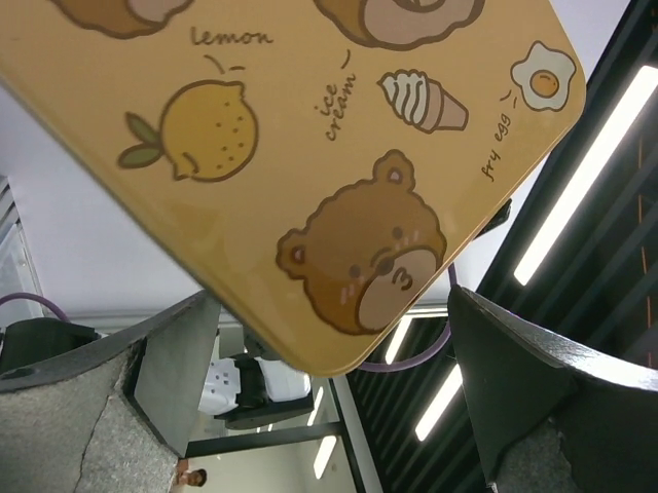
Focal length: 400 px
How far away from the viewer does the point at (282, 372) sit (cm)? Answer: Roughly 48.6 cm.
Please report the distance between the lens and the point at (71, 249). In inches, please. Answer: Somewhere near 26.5 in.
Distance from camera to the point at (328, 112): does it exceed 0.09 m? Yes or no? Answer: Yes
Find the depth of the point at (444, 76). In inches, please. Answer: Approximately 5.8 in.
